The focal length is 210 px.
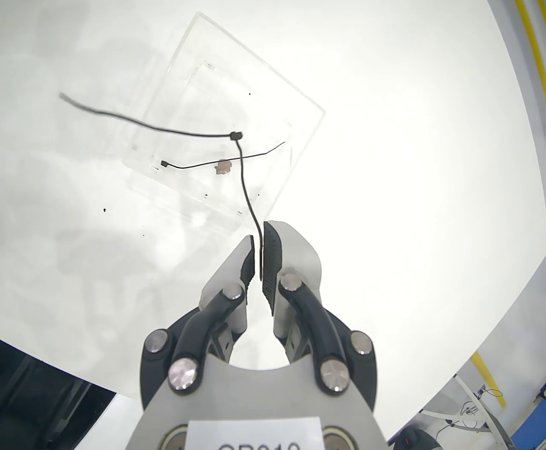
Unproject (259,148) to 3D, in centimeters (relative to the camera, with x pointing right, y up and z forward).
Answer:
(-0.7, 6.7, 17.7)

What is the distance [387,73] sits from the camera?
194 mm

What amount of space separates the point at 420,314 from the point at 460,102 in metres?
0.294

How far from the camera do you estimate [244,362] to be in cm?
22.8

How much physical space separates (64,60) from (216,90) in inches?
4.11

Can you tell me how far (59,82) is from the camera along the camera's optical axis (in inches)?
4.96

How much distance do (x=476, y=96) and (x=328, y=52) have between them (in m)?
0.224

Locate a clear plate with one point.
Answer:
(256, 85)

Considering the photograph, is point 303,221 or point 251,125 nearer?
point 251,125

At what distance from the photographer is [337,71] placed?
0.180 metres

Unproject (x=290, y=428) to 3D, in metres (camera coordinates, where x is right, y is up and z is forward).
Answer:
(0.006, -0.047, 0.046)

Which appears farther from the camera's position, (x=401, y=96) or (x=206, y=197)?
(x=401, y=96)

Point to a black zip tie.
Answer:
(246, 191)

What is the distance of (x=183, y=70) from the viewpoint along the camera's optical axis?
14.6cm

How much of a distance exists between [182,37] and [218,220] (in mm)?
143

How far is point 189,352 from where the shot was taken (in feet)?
0.200

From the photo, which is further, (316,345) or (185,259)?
(185,259)

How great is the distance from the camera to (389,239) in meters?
0.247

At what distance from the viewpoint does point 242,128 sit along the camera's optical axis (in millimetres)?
169
